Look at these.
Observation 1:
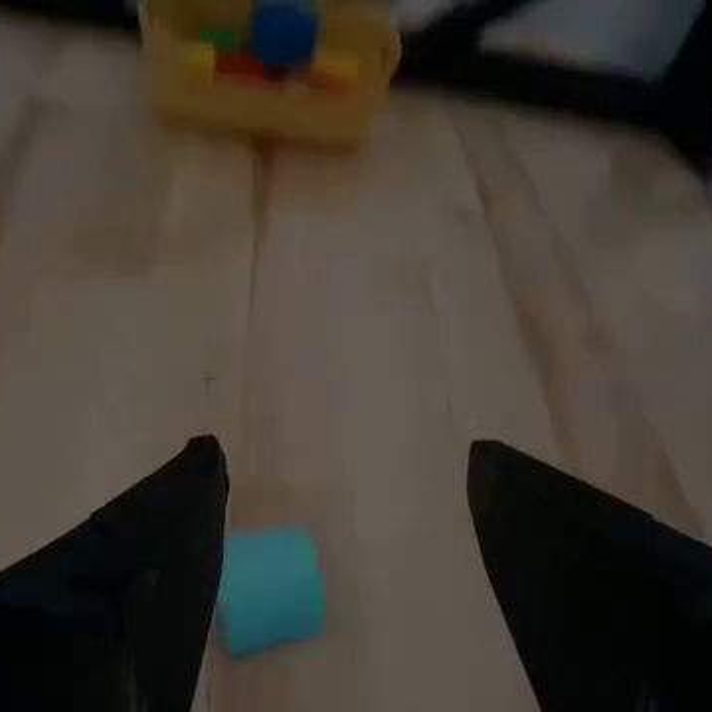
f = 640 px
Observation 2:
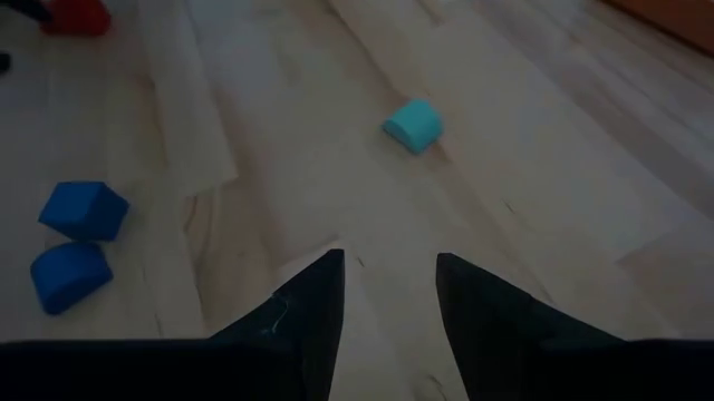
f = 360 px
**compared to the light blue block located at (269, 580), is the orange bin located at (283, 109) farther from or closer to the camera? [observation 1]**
farther

